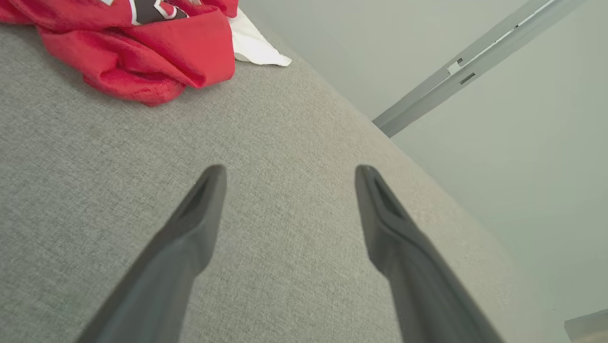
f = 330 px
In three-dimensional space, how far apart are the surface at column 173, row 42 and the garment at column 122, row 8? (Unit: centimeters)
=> 3.7
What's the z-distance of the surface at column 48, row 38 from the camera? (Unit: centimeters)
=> 16.6
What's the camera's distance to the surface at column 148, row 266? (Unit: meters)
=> 0.064
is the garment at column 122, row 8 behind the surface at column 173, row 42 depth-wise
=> nope
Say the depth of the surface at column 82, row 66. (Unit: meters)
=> 0.170
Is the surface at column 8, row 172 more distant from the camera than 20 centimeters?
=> nope
